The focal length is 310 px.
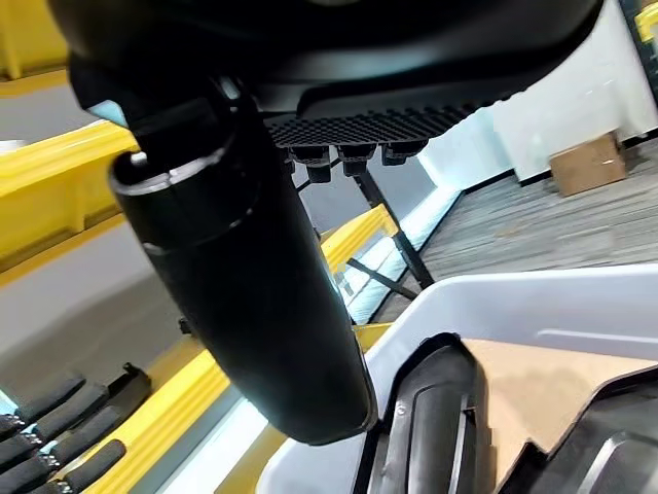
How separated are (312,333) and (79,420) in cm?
29.0

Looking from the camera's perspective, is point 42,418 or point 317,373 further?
point 42,418

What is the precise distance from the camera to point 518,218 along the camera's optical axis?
149.2 cm

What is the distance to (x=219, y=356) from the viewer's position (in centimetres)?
6.5

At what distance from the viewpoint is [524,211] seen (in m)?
1.513

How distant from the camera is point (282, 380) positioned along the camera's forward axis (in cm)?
6.7

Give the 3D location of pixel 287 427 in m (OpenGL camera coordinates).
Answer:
(-0.010, -0.043, -0.077)

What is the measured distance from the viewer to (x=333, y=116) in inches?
2.39

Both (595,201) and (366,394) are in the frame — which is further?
(595,201)

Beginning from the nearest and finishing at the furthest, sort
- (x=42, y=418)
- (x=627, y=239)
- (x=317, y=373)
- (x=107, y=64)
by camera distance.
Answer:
(x=107, y=64)
(x=317, y=373)
(x=42, y=418)
(x=627, y=239)

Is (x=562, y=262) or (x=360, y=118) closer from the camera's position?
(x=360, y=118)

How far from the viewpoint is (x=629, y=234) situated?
98.4cm

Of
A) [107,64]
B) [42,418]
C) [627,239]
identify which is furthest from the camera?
[627,239]

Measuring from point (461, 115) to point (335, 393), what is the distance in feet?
0.222

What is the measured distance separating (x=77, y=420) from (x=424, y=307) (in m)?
0.402

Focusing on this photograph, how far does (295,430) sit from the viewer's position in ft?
0.256

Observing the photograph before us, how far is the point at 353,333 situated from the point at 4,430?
29.4 centimetres

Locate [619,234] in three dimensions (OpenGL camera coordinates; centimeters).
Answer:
(96.0, 6.9, -101.1)

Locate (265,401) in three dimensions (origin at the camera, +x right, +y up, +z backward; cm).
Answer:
(-1.4, -3.3, -7.1)

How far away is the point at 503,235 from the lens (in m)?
1.468

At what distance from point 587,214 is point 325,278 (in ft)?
4.999

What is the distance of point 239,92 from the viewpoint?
0.167 ft

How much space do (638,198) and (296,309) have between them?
152.1 centimetres
